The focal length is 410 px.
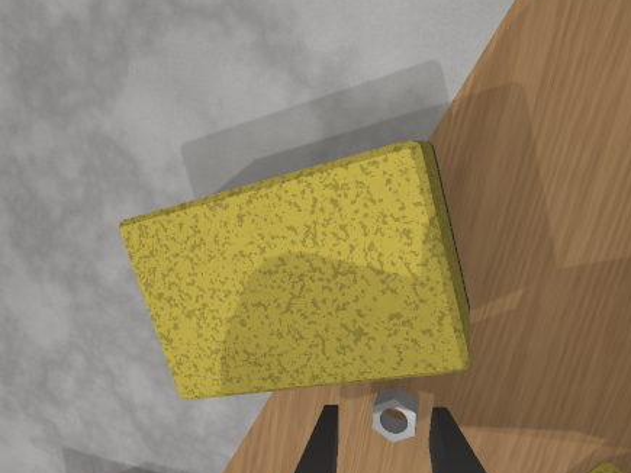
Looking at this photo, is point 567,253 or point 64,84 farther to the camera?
point 64,84

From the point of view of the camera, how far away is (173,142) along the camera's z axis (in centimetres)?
16.5

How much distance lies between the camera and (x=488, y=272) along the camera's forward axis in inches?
5.23

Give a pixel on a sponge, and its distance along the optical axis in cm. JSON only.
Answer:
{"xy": [308, 277], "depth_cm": 11.1}

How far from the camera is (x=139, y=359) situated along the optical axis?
197 millimetres

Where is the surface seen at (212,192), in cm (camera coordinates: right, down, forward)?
(-3.9, -1.7, 16.4)

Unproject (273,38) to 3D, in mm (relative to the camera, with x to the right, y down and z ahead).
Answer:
(-13, -67, 142)

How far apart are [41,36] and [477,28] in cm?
16.7

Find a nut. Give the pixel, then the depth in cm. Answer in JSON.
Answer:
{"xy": [393, 424], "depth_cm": 15.4}

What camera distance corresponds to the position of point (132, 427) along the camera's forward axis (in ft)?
0.69

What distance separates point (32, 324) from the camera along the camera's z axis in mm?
216

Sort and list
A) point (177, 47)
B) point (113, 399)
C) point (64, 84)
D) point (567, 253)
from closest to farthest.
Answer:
point (567, 253)
point (177, 47)
point (64, 84)
point (113, 399)

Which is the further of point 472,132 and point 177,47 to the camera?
point 177,47

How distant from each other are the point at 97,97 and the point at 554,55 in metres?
0.17

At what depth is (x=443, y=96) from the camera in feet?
0.41

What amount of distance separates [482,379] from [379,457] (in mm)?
56

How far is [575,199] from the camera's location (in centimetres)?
11.9

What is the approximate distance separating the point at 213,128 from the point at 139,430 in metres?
0.15

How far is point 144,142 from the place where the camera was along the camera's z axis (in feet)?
0.56
